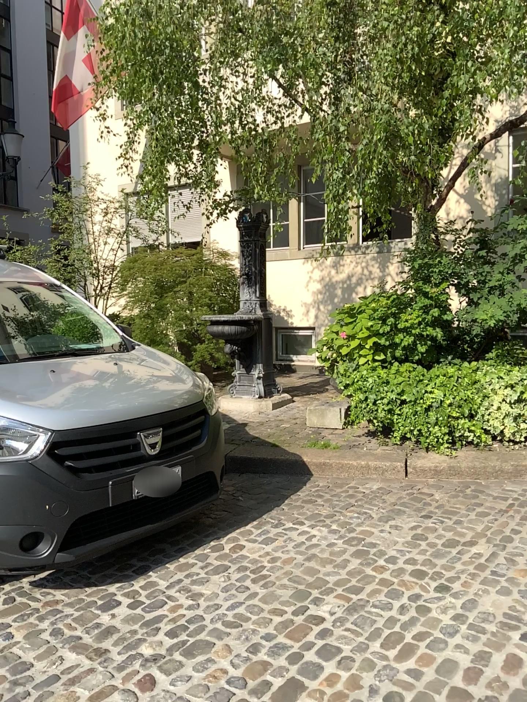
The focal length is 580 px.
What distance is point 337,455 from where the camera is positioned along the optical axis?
472 centimetres

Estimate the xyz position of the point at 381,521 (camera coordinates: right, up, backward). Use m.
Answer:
(0.68, -1.01, -3.41)

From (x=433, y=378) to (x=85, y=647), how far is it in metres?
3.25

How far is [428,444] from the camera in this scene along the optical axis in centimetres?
464

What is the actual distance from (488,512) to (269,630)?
1.72 m

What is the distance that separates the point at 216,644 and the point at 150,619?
35 centimetres

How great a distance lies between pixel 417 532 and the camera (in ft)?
10.6

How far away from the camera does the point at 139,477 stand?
2.85m

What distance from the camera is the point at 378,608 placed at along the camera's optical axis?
8.14 feet

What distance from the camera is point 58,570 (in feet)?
9.52

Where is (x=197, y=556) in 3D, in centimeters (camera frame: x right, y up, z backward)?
(-35, -108, -304)

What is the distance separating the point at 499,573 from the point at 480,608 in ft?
1.16

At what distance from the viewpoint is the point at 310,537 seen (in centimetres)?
324

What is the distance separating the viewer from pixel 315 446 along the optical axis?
4973 mm

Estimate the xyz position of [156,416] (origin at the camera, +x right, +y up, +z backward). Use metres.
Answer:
(-0.55, -0.35, -2.97)

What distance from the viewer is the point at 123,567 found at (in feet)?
9.60
